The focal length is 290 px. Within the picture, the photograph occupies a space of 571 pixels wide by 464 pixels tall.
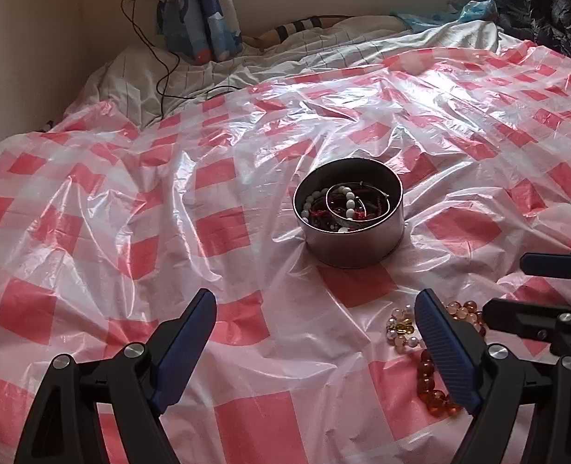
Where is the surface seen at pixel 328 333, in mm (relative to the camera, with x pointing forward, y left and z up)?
(192, -29, -72)

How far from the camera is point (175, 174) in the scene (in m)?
0.37

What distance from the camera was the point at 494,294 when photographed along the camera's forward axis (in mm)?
172

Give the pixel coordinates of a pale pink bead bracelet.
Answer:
(402,327)

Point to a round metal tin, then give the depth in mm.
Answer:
(353, 246), 221 mm

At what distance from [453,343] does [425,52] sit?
74.5 centimetres

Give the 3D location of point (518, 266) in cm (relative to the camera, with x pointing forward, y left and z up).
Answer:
(17.7, -19.0, -3.2)

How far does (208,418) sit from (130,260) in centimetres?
20.4

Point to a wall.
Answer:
(15,54)

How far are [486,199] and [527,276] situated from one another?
9.3 centimetres

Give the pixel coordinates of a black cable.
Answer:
(164, 81)

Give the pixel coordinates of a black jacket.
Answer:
(557, 21)

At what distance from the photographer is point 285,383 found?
16.3 centimetres

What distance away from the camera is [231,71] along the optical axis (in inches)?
29.96

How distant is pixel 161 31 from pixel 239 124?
29.41 inches

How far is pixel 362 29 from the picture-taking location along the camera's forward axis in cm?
81.2

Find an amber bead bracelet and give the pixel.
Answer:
(432, 383)

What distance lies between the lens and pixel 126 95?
0.59m

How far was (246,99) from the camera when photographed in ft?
1.84

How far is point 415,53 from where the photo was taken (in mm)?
551

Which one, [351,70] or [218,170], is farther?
[351,70]

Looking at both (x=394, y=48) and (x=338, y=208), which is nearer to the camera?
(x=338, y=208)

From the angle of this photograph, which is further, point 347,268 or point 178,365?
point 347,268
